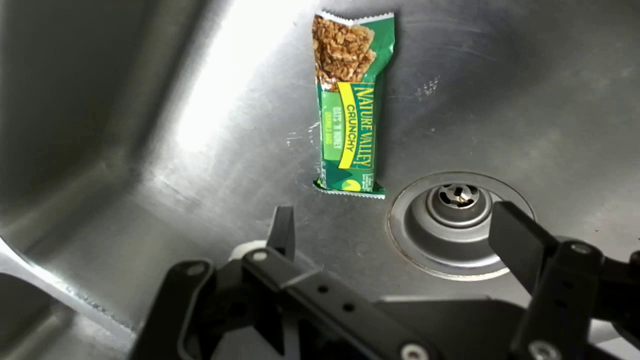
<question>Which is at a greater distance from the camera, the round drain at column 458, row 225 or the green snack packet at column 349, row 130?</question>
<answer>round drain</answer>
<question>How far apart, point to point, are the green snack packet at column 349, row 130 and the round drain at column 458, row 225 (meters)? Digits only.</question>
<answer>0.158</answer>
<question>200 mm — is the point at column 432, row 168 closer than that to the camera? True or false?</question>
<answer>false</answer>
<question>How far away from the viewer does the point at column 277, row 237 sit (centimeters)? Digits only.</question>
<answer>13.0</answer>
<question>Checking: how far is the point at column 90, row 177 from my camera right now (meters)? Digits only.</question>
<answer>0.310</answer>
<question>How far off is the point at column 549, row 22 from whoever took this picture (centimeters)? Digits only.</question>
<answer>20.4</answer>
